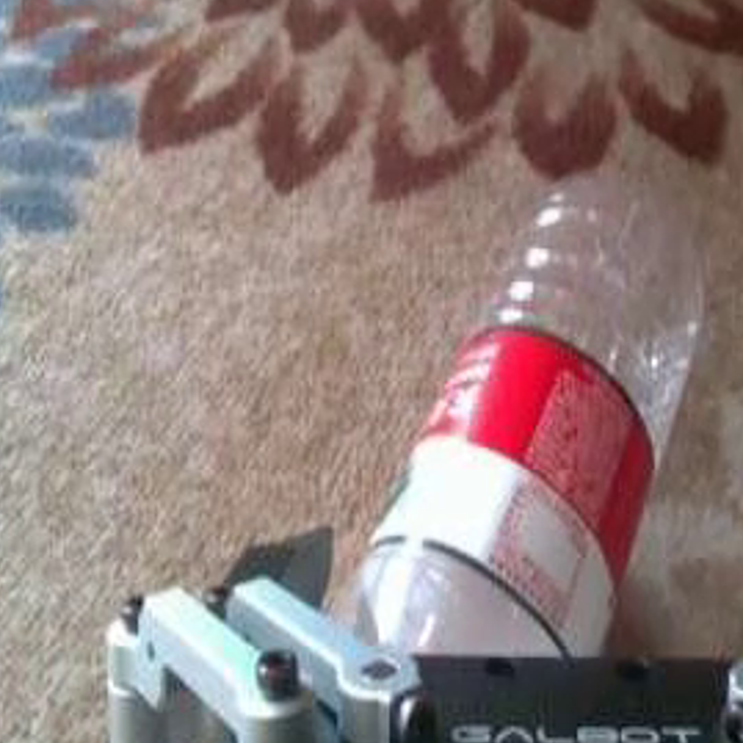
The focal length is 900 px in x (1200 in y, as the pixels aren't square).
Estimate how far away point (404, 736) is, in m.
0.11
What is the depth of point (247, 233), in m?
0.36
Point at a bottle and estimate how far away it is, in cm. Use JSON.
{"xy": [504, 539], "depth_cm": 21.1}
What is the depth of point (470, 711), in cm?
12.4
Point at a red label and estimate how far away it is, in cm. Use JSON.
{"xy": [528, 399], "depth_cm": 23.2}
